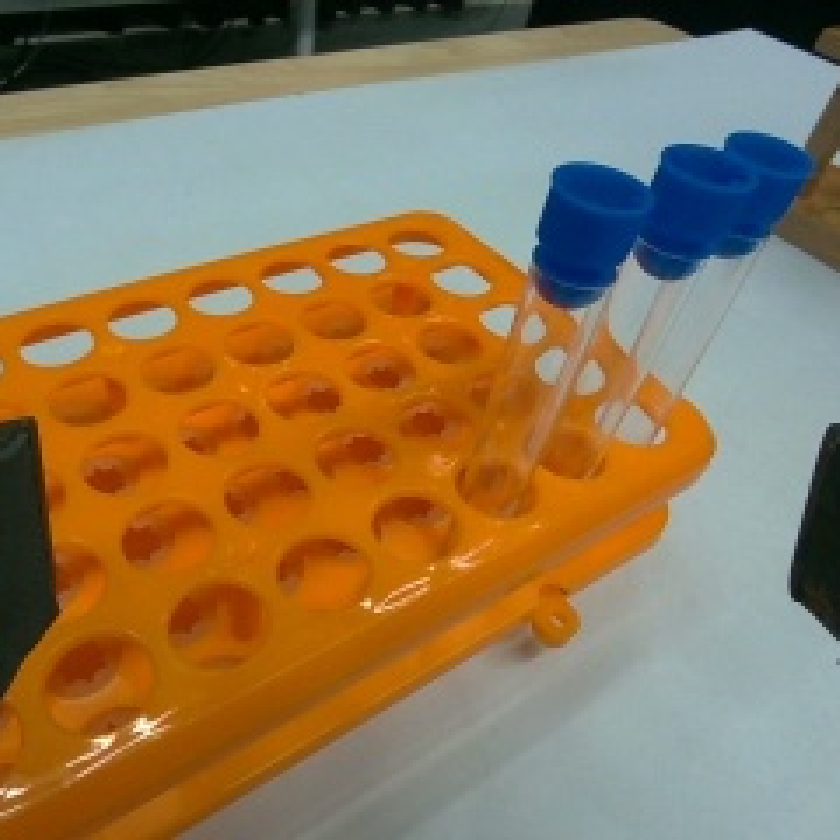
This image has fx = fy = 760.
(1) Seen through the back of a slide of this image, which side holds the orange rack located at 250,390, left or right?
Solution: Right
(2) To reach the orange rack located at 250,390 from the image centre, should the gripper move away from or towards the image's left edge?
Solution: Towards
